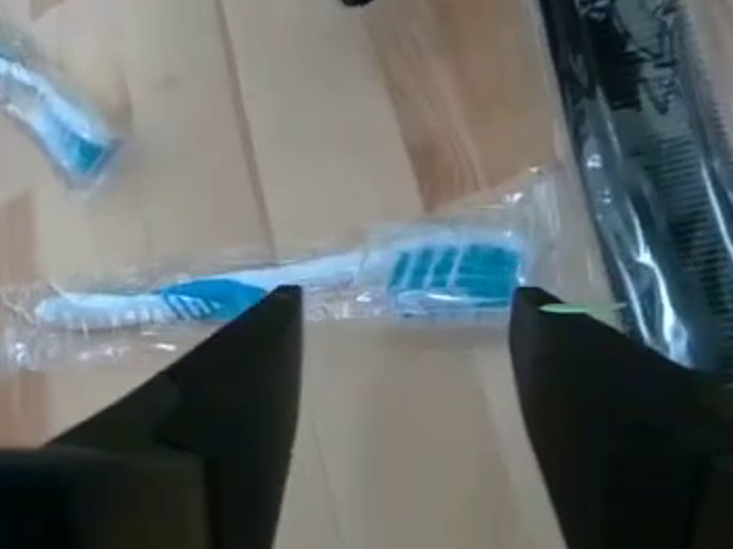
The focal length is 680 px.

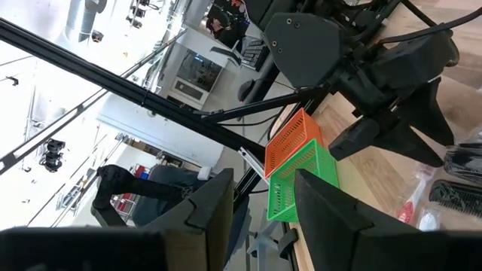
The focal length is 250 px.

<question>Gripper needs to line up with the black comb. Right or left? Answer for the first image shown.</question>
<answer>right</answer>
